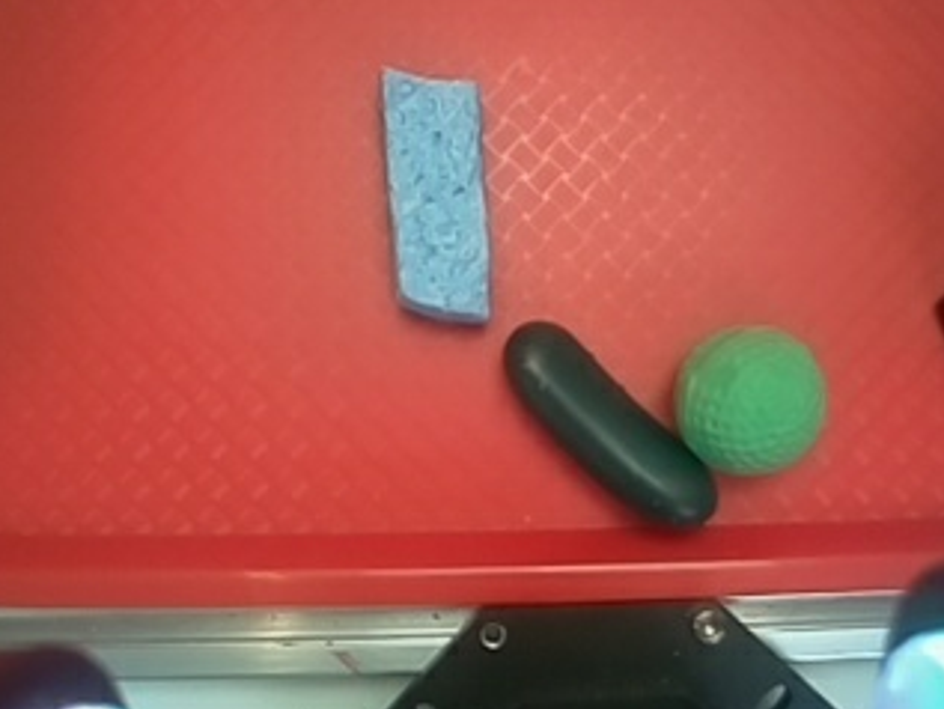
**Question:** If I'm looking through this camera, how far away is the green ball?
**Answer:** Roughly 258 mm from the viewpoint.

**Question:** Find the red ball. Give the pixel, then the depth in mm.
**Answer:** I'd need a view that shows the red ball, and this one doesn't.

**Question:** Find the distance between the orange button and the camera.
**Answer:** I don't see the orange button anywhere in the frame.

